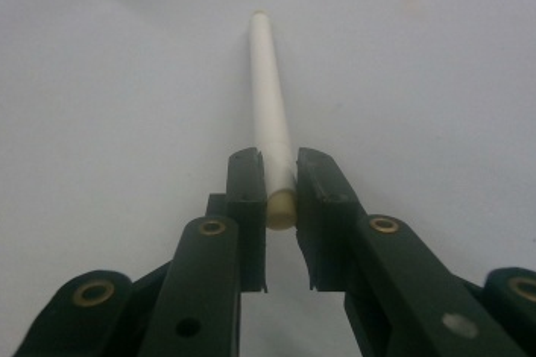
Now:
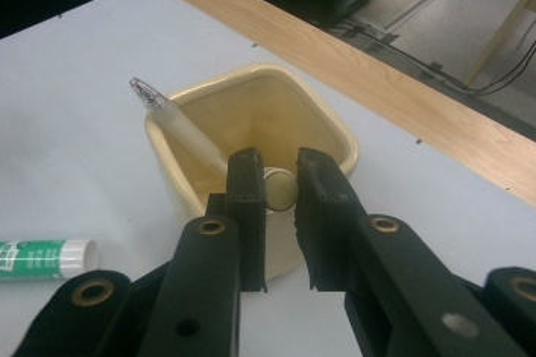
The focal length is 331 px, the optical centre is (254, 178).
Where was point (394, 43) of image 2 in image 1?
out of view
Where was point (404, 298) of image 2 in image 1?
on the gripper
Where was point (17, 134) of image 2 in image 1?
out of view
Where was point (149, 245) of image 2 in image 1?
out of view
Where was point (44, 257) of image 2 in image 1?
out of view
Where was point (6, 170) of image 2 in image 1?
out of view
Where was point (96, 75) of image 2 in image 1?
out of view
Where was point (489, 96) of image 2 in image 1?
out of view
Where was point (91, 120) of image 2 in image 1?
out of view
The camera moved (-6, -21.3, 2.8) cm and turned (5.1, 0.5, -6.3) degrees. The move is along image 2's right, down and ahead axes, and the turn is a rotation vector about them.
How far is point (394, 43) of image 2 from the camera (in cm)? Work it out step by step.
Same point in image 1: out of view, so can't triangulate
Depth by eye ≈ 151.5 cm
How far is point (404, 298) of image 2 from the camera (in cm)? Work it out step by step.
Same point in image 1: it moves with the camera, so can't triangulate
Depth by eye ≈ 5.3 cm
